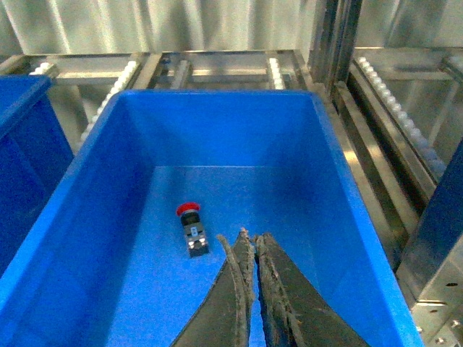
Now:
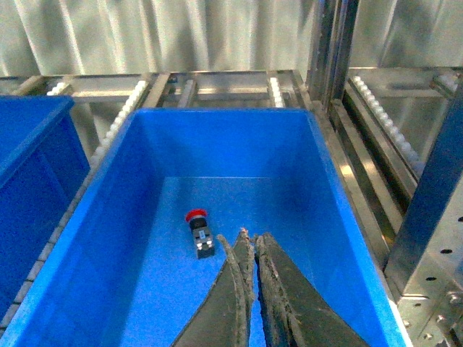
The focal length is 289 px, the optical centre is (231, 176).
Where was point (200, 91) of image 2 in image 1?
[195, 72]
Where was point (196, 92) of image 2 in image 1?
[190, 73]
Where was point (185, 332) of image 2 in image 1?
on the gripper
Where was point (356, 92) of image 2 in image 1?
[361, 73]
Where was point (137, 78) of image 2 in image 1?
[126, 58]
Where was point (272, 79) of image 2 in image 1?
[271, 60]
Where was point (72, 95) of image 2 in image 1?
[57, 76]
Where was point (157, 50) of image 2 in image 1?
[148, 27]
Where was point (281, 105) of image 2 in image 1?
[282, 87]
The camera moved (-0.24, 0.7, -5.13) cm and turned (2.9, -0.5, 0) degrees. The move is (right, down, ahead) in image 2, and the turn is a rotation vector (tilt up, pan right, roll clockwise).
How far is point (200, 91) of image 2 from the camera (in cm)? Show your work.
In image 1: (195, 72)
Lens distortion: small
Without the rotation = (195, 72) rotated by (-2.9, 0.5, 0) degrees = (198, 88)
Parallax in y = 88 − 91 = -3 px, too small to triangulate
Depth ≈ 109.1 cm
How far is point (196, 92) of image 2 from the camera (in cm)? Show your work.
In image 1: (190, 73)
Lens distortion: small
Without the rotation = (190, 73) rotated by (-2.9, 0.5, 0) degrees = (193, 89)
Parallax in x = 193 − 196 = -3 px, too small to triangulate
Depth ≈ 107.4 cm
